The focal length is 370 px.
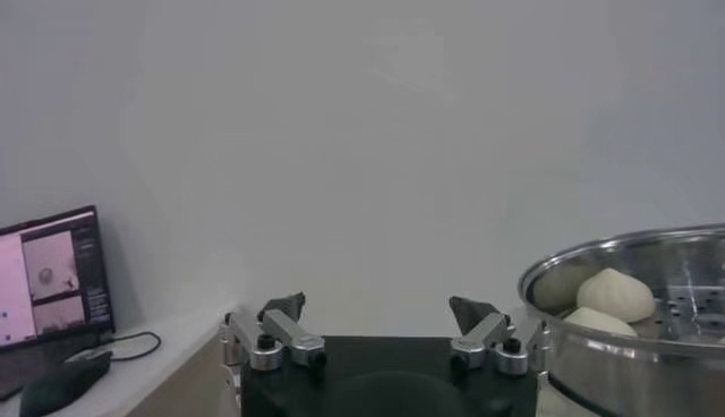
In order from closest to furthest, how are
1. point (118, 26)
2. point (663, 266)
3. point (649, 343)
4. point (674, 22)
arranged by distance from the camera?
point (649, 343), point (663, 266), point (674, 22), point (118, 26)

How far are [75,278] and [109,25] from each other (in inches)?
19.50

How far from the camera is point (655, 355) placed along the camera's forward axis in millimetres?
236

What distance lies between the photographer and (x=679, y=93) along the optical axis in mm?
602

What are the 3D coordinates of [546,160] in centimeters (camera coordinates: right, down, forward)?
(31.4, -8.5, 63.9)

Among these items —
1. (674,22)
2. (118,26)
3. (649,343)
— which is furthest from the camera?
(118,26)

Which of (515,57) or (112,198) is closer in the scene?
(515,57)

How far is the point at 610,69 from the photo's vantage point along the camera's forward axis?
0.611m

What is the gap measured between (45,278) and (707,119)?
1226 millimetres

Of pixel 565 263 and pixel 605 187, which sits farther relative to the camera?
pixel 605 187

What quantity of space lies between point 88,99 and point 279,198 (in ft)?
1.431

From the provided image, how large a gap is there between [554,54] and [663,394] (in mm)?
553

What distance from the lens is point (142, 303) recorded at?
2.474 ft

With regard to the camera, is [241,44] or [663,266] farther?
[241,44]

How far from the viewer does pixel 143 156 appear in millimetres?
729

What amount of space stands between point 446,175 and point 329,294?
31.1 cm

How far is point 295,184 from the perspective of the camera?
2.289 ft

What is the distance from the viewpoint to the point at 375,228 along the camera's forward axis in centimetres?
68.7

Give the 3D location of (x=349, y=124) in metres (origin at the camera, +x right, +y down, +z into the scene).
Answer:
(-0.027, -0.155, 0.676)

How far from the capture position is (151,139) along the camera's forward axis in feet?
2.377

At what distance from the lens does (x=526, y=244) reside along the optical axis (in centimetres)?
65.8

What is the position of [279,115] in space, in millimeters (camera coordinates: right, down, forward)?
(-158, -176, 690)

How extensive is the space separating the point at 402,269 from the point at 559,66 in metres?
0.439
